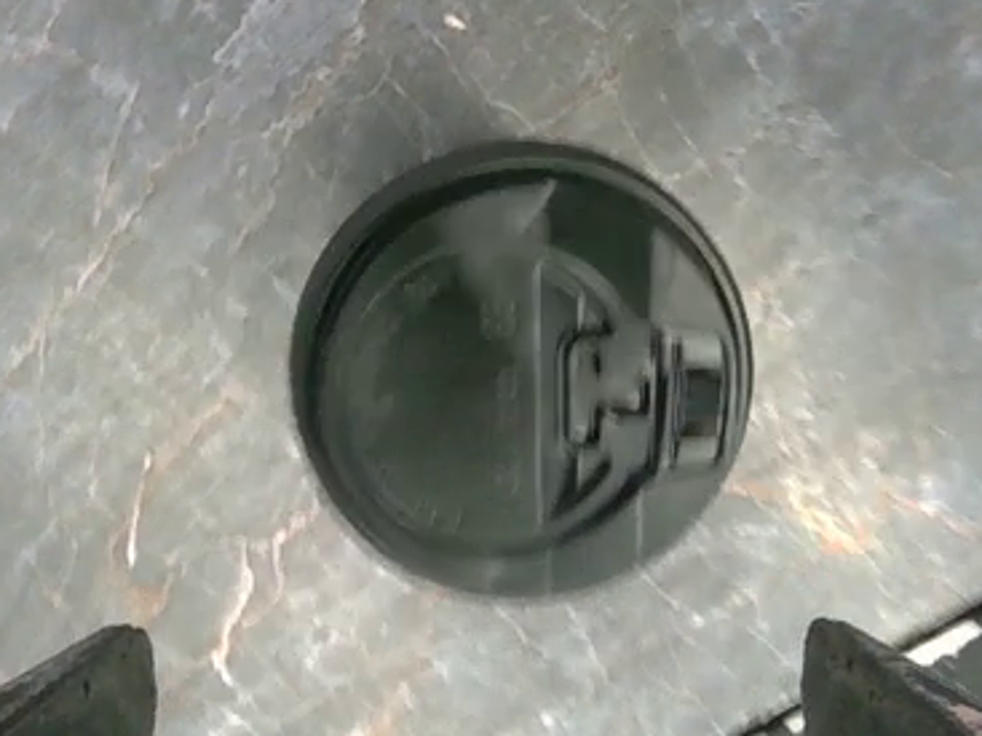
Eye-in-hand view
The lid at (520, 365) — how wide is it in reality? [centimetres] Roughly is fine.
9 cm

